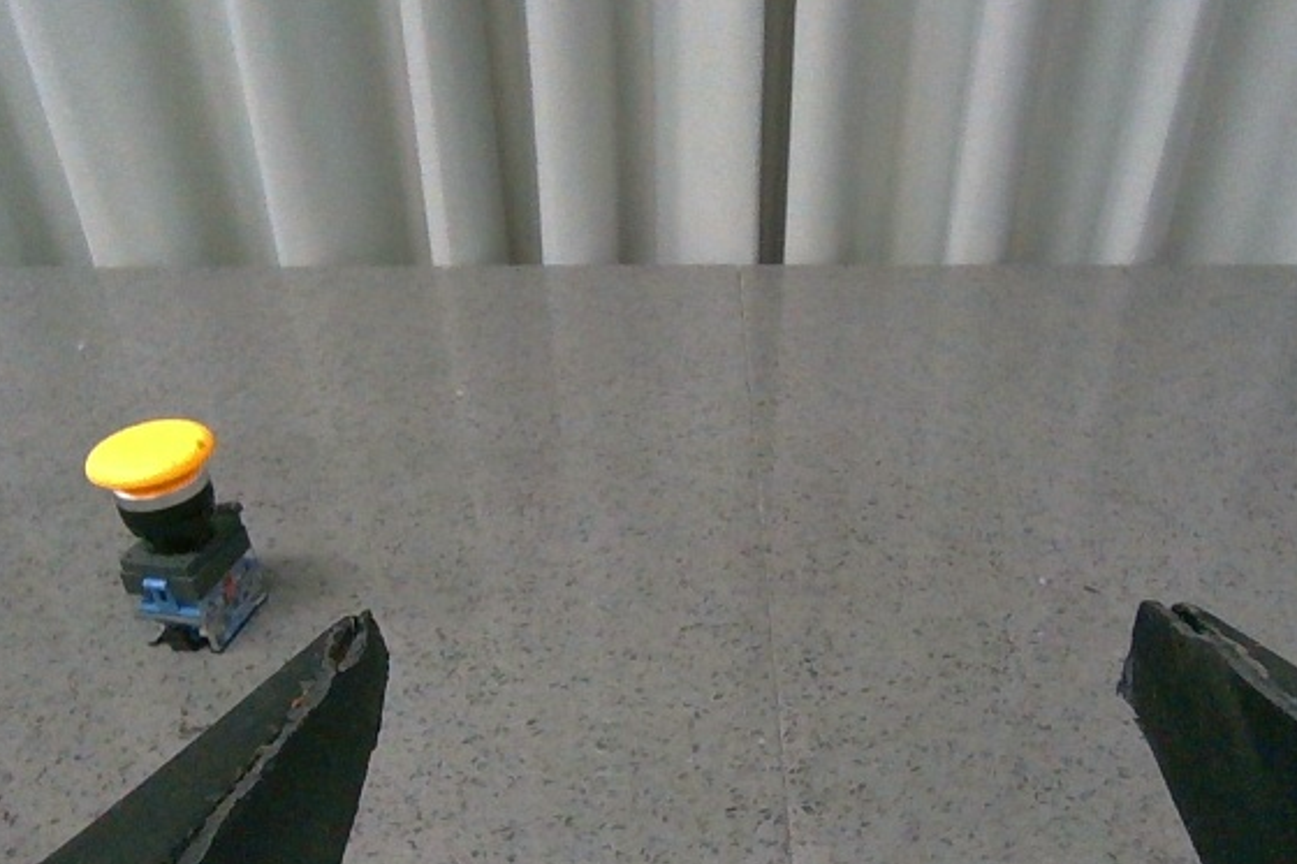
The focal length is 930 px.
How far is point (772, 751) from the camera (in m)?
0.290
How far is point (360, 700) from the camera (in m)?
0.093
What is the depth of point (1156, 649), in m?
0.096
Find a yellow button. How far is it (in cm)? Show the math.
Location: (156, 455)
Opposite edges: (89, 457), (209, 457)
Apparent span = 209 - 89 = 120 px
Physical span ≈ 3.8 cm
Distance = focal length * physical span / apparent span = 930 * 3.8 / 120 = 29.4 cm
